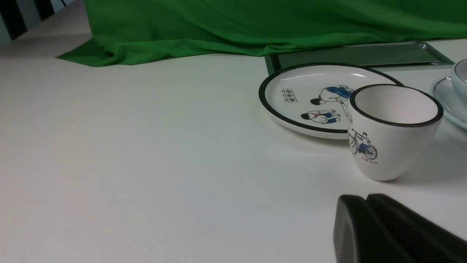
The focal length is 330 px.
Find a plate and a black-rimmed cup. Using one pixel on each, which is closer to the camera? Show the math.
Plate: at (305, 92), depth ≈ 46.9 cm
Black-rimmed cup: at (394, 112), depth ≈ 32.5 cm
Comparison: 32.5 < 46.9
Closer to the camera: black-rimmed cup
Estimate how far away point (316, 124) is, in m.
0.401
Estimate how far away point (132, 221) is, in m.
0.300
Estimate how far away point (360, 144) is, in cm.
29.7
